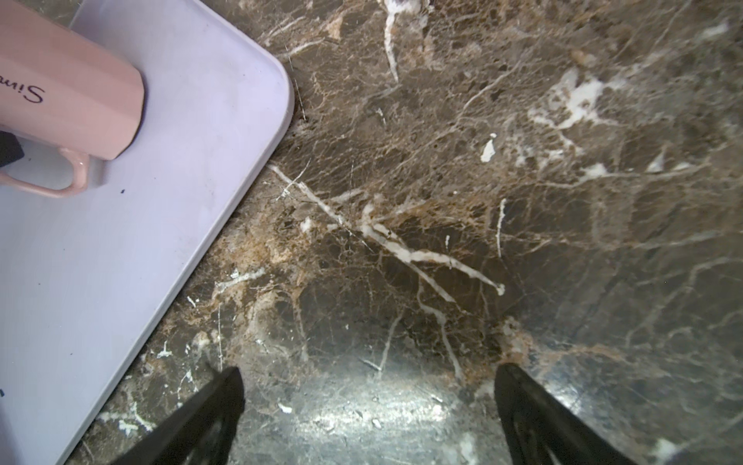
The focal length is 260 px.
Scanning the photo from top to bottom, which of the handle at <78, 159> or the mug at <71, 89> would you reach first?
the mug
Quick one, camera's view: which side of the handle at <78, 159> is farther from the gripper, left or right?
left
If the picture were mirrored top-to-bottom, would the handle at <78, 159> then sit nearer the top edge than the mug at <71, 89>?
yes
